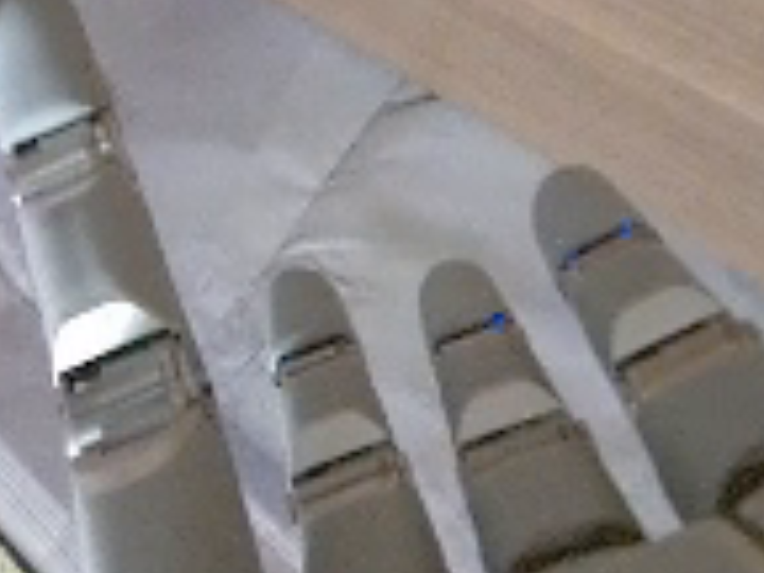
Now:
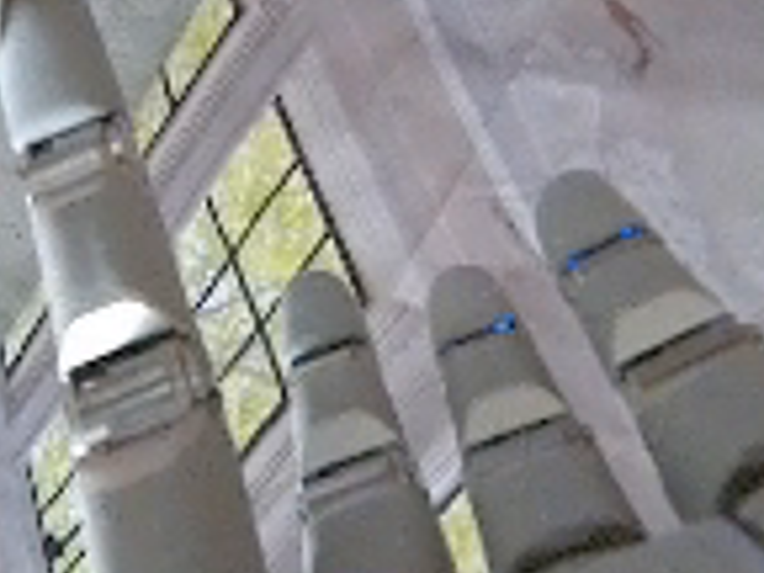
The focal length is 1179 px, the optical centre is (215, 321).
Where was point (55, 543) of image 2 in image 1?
out of view
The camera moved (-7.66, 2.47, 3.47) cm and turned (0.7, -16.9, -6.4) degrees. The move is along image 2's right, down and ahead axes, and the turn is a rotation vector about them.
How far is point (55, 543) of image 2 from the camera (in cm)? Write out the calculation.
Match in image 1: out of view, so can't triangulate
Estimated depth ≈ 77.0 cm
